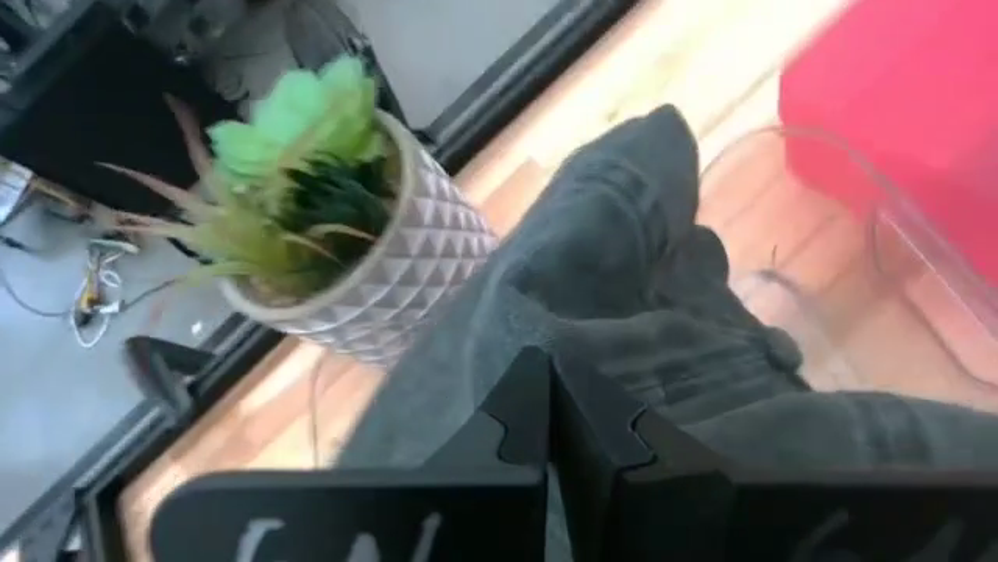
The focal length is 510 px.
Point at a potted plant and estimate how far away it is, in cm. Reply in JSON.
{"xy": [340, 234], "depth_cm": 23.1}
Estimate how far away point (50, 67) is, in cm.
149.4
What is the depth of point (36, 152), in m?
1.56
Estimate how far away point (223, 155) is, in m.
0.24
